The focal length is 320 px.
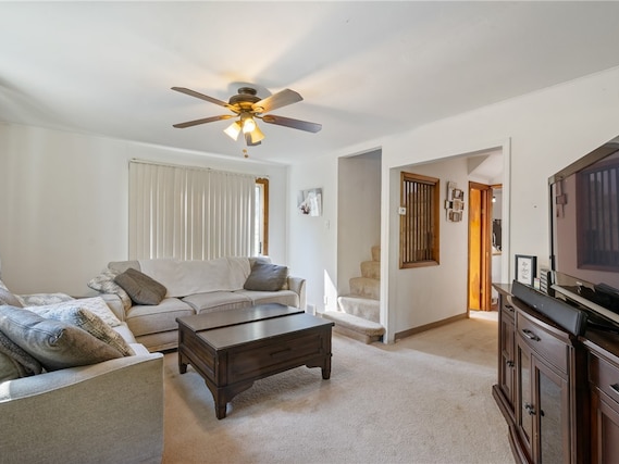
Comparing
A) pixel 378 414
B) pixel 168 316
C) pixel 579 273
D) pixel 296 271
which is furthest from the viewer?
pixel 296 271

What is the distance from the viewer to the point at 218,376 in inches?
84.5

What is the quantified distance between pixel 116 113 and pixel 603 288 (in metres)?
3.69

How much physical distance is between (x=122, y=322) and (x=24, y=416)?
5.61 feet

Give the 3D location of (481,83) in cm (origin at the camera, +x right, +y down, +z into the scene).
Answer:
(123, -106, 227)

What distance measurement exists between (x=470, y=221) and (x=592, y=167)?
363 centimetres

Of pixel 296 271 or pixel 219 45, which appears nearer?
pixel 219 45

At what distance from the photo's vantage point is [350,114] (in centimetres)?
294

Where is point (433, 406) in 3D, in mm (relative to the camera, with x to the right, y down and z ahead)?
(898, 1268, 2305)

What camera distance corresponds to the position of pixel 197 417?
215 centimetres

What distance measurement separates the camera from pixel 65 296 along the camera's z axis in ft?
10.0

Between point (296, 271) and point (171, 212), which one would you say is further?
point (296, 271)

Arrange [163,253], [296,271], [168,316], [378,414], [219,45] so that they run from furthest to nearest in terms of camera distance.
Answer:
[296,271] > [163,253] > [168,316] > [378,414] > [219,45]

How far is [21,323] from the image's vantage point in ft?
4.60

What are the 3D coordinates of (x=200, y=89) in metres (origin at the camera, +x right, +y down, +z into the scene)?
(-0.82, -1.07, 2.41)

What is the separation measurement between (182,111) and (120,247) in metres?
2.03

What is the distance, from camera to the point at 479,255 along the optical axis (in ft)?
17.0

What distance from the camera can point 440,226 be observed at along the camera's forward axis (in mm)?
4295

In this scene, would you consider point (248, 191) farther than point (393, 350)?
Yes

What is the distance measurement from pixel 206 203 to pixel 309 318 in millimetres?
2521

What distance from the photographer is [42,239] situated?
11.6ft

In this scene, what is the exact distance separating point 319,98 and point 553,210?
182 cm

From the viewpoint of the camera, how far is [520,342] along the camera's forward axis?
178cm
